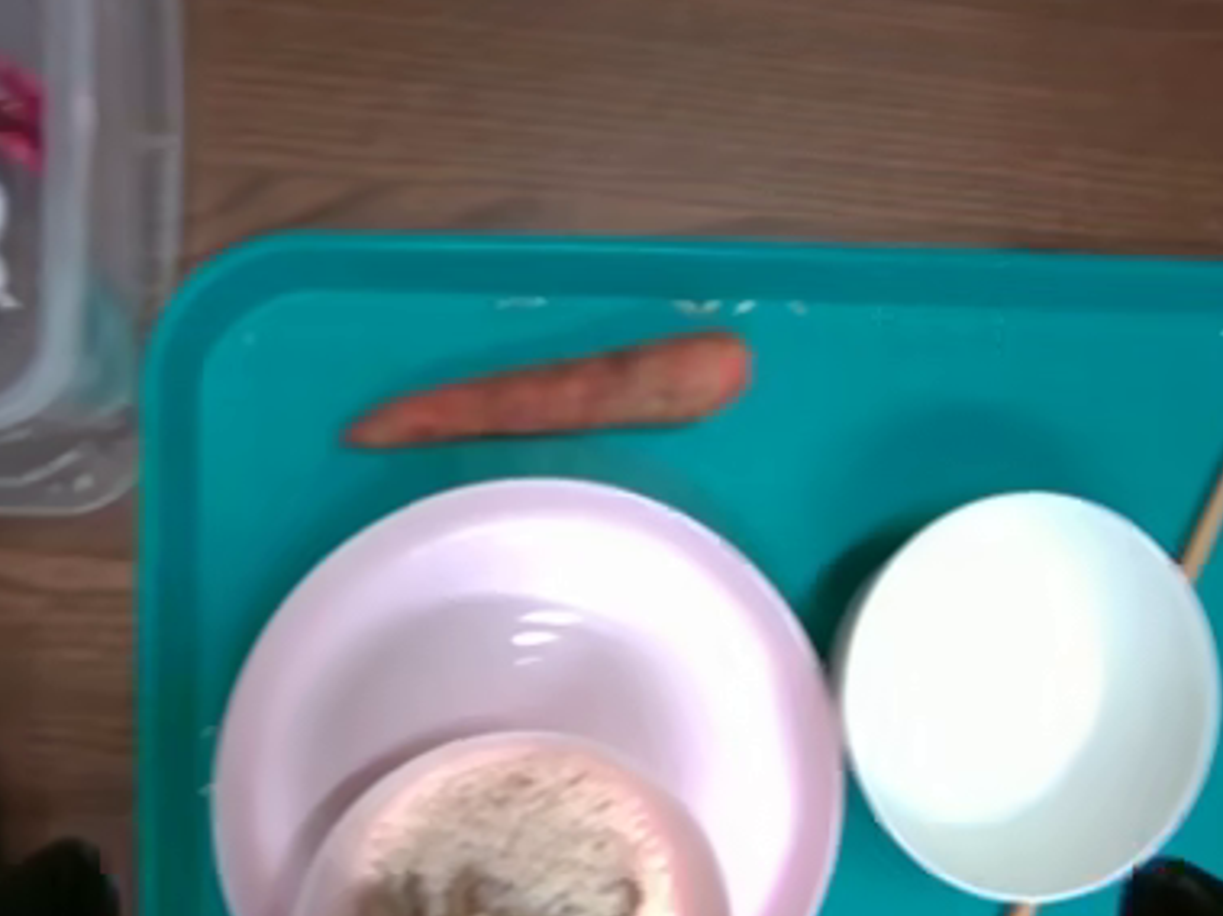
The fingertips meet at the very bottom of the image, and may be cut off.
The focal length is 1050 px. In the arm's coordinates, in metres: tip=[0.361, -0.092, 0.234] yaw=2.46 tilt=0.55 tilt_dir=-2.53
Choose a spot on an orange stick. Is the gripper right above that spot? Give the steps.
Orange stick: pixel (556, 391)
Going straight down, the gripper lands at: (491, 687)
Gap right in the image ≈ 0.017 m
Gap up in the image ≈ 0.089 m
Image right, in the arm's axes = (cos(yaw), sin(yaw)) = (cos(2.46), sin(2.46)) = (-0.777, 0.630)
Image up, in the arm's axes = (-sin(yaw), cos(yaw)) = (-0.630, -0.777)
Move = gap right × image right + gap up × image up = 0.017 × (-0.777, 0.630) + 0.089 × (-0.630, -0.777) = (-0.069, -0.058) m
Goal = tip + move = (0.361, -0.092) + (-0.069, -0.058) = (0.292, -0.150) m
Distance to move = √((-0.069)² + (-0.058)²) = 0.090 m
Lined up (within 0.02 m)? 0.090 ≥ 0.02, so no
